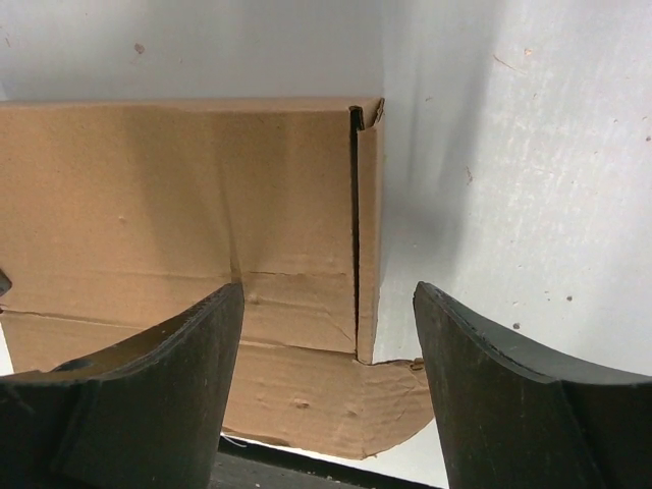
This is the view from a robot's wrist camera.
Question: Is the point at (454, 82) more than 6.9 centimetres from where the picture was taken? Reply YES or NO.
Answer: YES

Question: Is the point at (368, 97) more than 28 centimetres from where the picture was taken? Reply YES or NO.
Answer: NO

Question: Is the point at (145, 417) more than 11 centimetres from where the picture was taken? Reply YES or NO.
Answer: NO

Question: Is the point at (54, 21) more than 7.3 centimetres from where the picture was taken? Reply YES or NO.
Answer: YES

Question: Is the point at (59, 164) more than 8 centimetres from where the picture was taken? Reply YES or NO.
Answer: YES

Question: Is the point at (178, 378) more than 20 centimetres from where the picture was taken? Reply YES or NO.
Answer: NO

